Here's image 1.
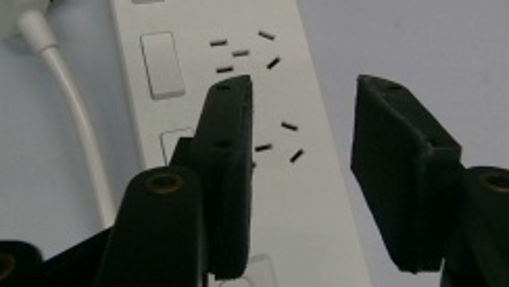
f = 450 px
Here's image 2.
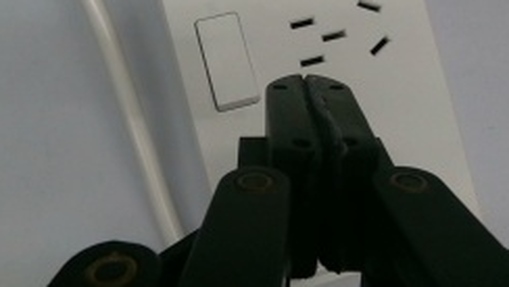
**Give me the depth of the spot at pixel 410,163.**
0.144 m

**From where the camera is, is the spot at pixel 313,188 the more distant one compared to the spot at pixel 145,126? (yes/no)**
No

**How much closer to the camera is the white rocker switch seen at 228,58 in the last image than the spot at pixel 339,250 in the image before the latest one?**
0.059 m

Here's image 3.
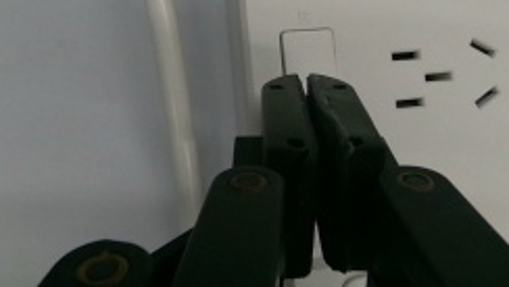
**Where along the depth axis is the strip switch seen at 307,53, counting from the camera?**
0.111 m

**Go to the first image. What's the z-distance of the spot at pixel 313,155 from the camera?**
0.202 m

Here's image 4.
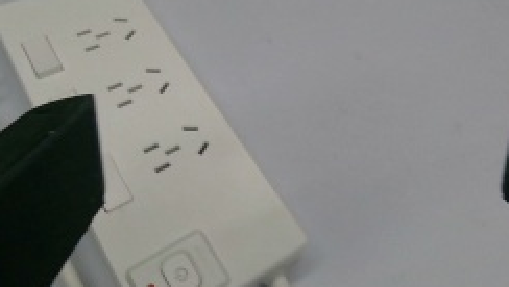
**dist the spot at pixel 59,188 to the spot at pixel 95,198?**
0.012 m

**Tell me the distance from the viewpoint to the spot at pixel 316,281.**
0.237 m

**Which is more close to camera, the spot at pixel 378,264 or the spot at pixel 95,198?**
The spot at pixel 95,198

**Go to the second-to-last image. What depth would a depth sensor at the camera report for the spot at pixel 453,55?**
0.117 m

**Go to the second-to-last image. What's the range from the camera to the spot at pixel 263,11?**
0.110 m

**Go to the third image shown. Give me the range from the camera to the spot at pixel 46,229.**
0.130 m

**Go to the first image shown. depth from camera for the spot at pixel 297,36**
0.208 m

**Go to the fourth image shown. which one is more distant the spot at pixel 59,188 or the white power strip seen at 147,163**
The white power strip seen at 147,163

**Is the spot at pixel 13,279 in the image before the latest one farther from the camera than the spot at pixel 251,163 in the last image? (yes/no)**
No

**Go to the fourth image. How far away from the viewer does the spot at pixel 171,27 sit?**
0.306 m

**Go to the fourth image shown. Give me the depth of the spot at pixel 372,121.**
0.290 m

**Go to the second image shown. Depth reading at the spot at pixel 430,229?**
0.061 m

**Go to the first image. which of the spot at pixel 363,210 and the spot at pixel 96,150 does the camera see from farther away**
The spot at pixel 363,210

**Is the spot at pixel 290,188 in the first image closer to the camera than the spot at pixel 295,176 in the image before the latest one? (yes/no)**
No

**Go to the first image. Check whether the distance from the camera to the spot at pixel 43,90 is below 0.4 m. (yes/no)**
Yes

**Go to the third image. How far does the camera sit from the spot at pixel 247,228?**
0.063 m

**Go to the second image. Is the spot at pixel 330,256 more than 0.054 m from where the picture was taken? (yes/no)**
Yes

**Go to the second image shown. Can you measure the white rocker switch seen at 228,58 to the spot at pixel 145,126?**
0.035 m

